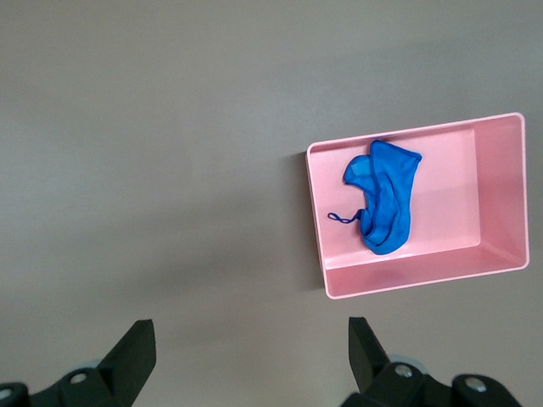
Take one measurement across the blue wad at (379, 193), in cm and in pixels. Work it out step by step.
True size ~ 17.3 cm
Edges: (362, 240), (398, 146)
Apparent size = sqrt((398 - 362)**2 + (240 - 146)**2) = 101 px
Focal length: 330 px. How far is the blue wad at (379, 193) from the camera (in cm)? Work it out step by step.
Depth = focal length * true size / apparent size = 330 * 17.3 / 101 = 56.5 cm
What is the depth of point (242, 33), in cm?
53.7
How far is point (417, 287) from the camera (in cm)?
61.3
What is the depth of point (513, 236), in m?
0.530
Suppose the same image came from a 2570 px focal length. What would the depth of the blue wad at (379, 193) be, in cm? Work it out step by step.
Depth = focal length * true size / apparent size = 2570 * 17.3 / 101 = 440.2 cm
